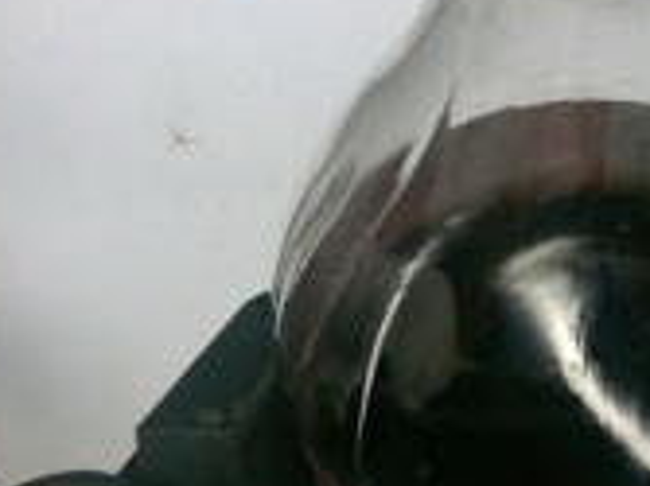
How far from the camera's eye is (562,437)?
2.47 inches

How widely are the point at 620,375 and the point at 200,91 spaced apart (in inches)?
11.31

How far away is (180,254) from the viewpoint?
0.28 metres

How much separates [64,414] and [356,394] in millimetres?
197

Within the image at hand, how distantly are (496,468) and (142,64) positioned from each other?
31.0 cm

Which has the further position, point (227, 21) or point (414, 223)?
point (227, 21)

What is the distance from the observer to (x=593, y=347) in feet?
0.20

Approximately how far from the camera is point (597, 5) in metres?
0.06

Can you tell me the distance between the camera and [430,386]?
2.67 inches

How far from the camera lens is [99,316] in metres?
0.27

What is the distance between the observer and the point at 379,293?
2.83 inches

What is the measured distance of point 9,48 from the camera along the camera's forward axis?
375mm

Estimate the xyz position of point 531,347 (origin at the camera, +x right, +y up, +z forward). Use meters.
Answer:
(0.016, -0.008, 0.064)

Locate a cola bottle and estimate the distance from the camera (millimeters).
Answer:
[632, 402], 61 millimeters

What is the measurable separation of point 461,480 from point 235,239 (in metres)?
0.22

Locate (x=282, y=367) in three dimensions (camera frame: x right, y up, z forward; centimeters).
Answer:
(-0.4, -1.2, 8.6)

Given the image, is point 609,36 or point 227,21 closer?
point 609,36

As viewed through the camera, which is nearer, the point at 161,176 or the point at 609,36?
the point at 609,36
